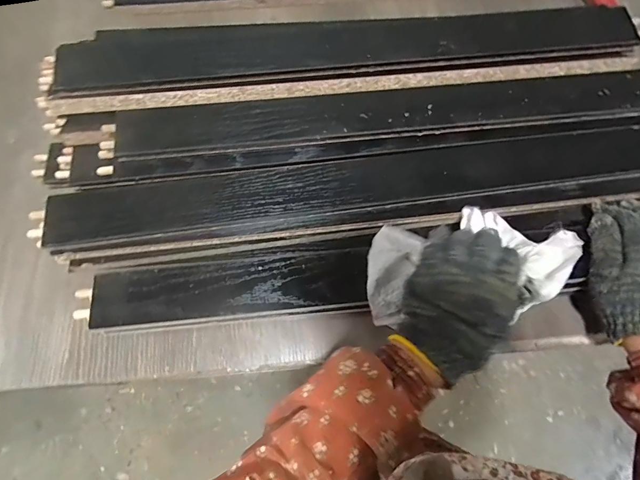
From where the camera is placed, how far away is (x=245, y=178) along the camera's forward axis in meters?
0.370

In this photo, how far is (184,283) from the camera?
34.5 cm

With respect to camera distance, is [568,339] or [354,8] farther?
[354,8]

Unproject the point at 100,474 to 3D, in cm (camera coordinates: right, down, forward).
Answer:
(-63.8, 68.1, 104.2)

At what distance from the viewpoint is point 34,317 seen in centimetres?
37.6

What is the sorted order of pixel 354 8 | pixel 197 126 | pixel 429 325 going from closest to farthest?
pixel 429 325
pixel 197 126
pixel 354 8

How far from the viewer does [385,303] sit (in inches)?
13.78

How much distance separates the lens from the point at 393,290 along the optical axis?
0.351 meters

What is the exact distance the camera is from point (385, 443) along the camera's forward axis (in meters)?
0.241

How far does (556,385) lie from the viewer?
1153 mm

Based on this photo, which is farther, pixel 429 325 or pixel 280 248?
pixel 280 248

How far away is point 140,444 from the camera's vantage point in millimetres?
1075

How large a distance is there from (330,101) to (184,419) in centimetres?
108.1

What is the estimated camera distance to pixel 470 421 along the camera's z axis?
3.680 ft

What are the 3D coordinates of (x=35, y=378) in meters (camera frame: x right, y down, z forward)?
(-0.279, 0.136, 0.353)

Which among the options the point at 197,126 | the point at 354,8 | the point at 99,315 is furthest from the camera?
the point at 354,8

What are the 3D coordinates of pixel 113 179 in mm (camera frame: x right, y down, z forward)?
(-211, -62, 367)

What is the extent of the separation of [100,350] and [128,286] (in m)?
0.082

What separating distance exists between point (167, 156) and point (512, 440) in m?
1.270

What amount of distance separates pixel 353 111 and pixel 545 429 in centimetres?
123.4

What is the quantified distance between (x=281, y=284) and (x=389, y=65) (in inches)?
10.72

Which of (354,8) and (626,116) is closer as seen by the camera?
(626,116)

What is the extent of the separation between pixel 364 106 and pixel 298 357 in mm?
275
